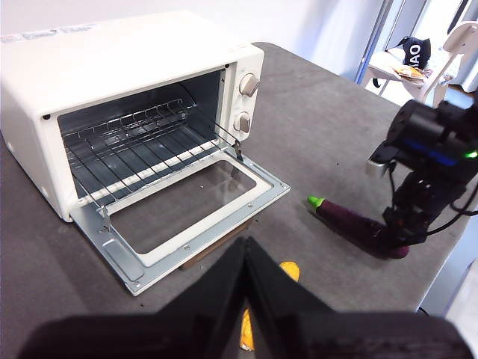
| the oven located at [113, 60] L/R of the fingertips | Left |
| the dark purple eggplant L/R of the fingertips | Right |
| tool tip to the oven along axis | 14.8 inches |
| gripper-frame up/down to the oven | 2.4 inches up |
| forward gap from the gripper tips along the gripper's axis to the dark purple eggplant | 14.8 inches |
